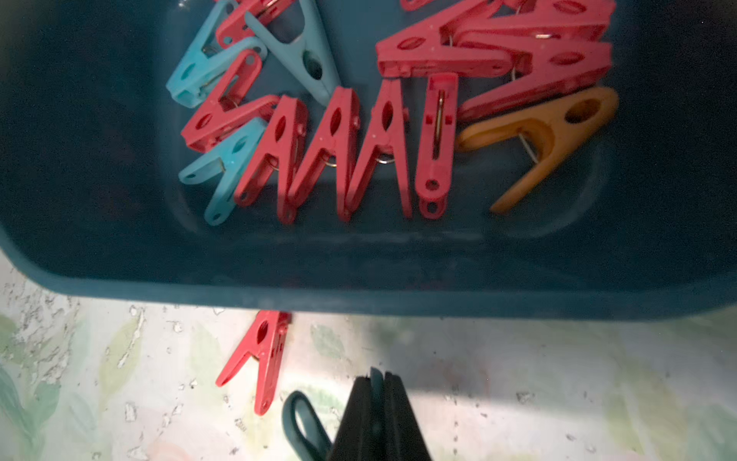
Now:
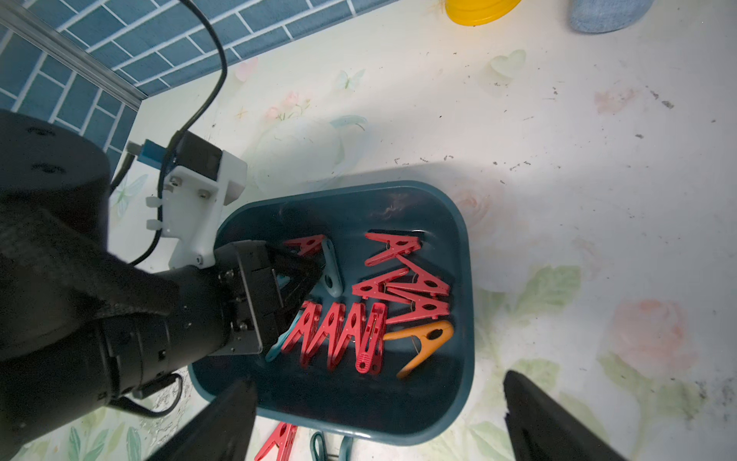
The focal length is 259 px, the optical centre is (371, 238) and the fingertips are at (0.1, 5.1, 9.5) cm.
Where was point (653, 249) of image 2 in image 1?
out of view
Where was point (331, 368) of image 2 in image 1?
[346, 216]
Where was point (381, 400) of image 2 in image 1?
[456, 257]
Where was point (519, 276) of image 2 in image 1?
out of view
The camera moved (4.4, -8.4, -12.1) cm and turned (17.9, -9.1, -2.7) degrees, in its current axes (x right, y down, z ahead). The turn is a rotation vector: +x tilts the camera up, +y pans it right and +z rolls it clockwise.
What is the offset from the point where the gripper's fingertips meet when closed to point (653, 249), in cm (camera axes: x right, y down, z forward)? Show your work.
Match in image 1: out of view, so can't triangulate
Depth by eye ~ 18.8 cm
Right of the camera = (x - centre x) * depth / focal length = (653 - 371) * 18.8 / 259 = 20.5 cm
Down from the camera = (y - centre y) * depth / focal length = (249 - 238) * 18.8 / 259 = 0.8 cm
Offset = (right, down, depth) - fingertips = (20.5, 0.8, 18.8) - (0.1, 5.1, 9.5) = (20.4, -4.3, 9.3) cm
Would closing now pinch that exact spot? no
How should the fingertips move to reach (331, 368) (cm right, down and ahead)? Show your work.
Match in image 1: (346, 216)
Lens distortion: small, but non-square pixels can throw off triangulation
Depth by eye ~ 24.1 cm
Right of the camera ~ -3.7 cm
Down from the camera ~ 11.2 cm
Offset = (right, down, depth) - fingertips = (-3.7, 11.2, 24.1) - (0.1, 5.1, 9.5) = (-3.8, 6.1, 14.6) cm
Would closing now pinch that exact spot? no
